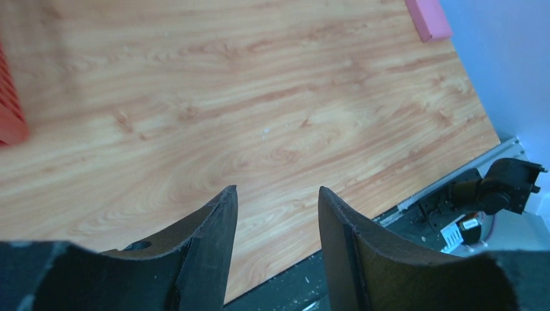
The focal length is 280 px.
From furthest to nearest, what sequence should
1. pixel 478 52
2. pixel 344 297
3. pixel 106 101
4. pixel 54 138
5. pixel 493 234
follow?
pixel 478 52
pixel 493 234
pixel 106 101
pixel 54 138
pixel 344 297

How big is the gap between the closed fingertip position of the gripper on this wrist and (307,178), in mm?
326

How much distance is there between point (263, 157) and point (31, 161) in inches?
11.81

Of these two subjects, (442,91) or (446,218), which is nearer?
(446,218)

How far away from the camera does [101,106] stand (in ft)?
1.25

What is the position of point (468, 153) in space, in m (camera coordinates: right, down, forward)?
(0.434, -0.010, 0.639)

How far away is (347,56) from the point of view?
0.57 metres

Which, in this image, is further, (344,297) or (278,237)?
(278,237)

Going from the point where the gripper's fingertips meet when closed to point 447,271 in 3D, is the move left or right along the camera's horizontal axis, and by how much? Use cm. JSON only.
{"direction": "right", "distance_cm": 2.6}

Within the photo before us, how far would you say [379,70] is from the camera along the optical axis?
59.2cm

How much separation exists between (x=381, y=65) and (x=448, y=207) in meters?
0.33

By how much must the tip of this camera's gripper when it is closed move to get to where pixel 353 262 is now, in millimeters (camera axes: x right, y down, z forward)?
(22, 12, -69)

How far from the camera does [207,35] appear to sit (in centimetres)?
46.4

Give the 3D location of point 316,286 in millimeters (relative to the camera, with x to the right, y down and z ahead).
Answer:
(57, 199, 432)

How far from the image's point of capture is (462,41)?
727 millimetres

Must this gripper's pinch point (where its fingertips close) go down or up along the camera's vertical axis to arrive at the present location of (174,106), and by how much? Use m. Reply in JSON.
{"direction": "up", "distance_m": 0.095}

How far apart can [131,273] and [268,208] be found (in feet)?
1.30

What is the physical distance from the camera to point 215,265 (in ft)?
0.32

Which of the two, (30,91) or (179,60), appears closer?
(30,91)

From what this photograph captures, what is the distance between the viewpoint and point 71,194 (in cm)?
34.6

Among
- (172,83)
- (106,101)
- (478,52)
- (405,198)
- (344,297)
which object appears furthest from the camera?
(478,52)

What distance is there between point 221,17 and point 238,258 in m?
0.40

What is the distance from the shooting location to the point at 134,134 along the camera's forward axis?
0.39 metres

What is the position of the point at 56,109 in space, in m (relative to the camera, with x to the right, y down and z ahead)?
(-0.290, -0.063, 0.360)

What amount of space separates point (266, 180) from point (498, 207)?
0.40 meters

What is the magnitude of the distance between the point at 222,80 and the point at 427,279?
0.45 meters

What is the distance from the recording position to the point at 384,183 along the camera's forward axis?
0.53 metres
